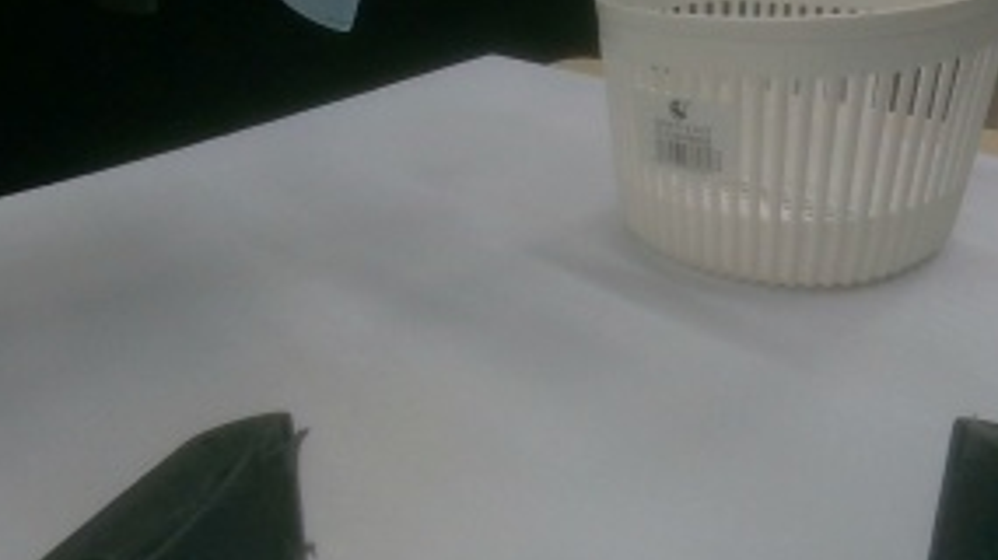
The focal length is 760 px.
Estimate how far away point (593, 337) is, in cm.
29.1
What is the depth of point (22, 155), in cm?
55.1
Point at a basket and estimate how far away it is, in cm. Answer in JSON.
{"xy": [803, 127], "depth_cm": 26.5}
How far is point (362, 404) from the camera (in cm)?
27.0
